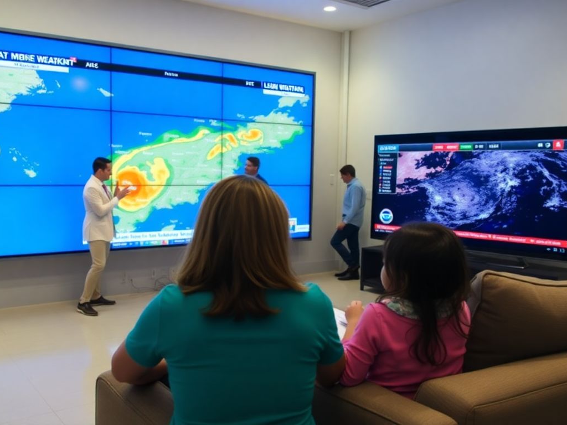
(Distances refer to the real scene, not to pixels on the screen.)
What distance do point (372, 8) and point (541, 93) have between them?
2.00m

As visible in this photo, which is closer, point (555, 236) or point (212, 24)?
point (555, 236)

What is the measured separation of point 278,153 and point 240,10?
5.42 ft

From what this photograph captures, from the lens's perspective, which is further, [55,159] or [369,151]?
[369,151]

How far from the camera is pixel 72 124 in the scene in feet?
15.8

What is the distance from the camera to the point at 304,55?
21.4 feet

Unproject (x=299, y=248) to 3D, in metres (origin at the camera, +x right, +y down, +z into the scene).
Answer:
(0.20, 0.45, 6.64)

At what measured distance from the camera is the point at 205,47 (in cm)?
571

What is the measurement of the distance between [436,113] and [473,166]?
3.35 ft

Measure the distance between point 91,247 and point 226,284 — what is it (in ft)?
12.8

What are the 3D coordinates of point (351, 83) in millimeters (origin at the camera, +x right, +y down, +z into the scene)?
(874, -1671, 6816)

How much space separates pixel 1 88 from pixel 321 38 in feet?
12.5

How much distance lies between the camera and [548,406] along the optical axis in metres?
1.38

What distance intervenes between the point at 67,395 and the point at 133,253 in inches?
96.2

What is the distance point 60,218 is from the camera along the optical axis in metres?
4.82

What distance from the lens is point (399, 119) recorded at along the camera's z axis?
20.4ft

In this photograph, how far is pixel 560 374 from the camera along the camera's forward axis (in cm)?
143

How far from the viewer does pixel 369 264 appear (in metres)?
5.95

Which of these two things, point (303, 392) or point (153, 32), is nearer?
point (303, 392)

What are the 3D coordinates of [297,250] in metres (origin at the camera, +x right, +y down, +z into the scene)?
(0.18, 0.48, 6.63)

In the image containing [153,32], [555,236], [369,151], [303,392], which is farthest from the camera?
[369,151]

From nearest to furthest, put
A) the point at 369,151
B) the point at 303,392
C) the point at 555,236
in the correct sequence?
the point at 303,392
the point at 555,236
the point at 369,151

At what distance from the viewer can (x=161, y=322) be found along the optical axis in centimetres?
119
